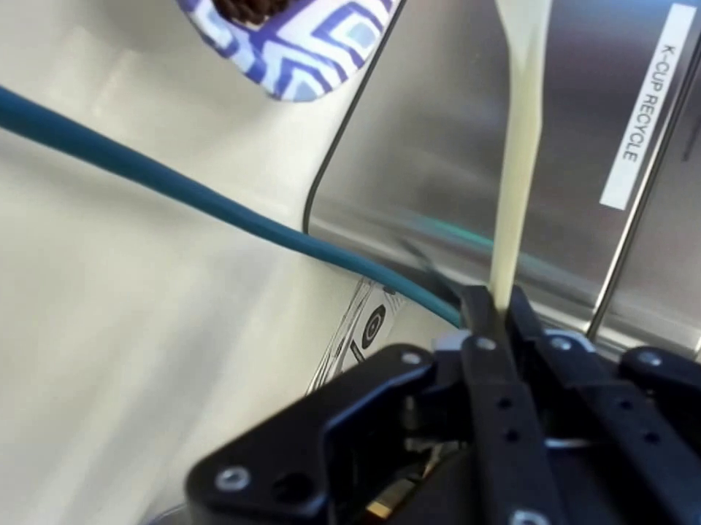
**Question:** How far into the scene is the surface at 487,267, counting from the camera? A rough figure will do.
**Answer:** 272 mm

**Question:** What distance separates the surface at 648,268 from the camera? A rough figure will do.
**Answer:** 243 mm

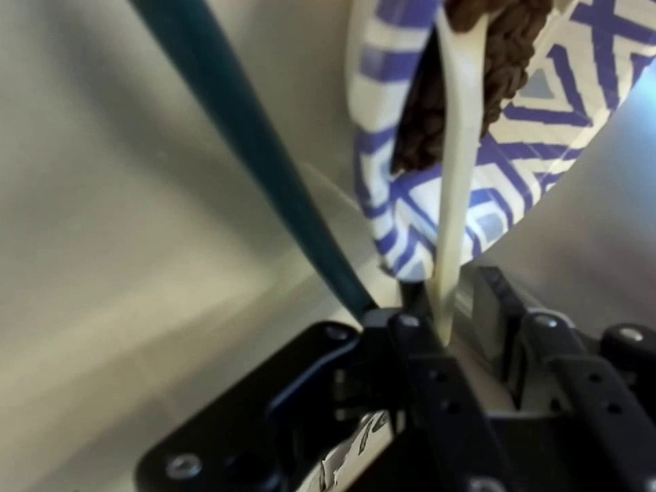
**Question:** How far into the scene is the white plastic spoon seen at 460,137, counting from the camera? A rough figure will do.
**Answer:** 118 mm

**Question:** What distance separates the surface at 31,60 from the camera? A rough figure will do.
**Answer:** 77 mm

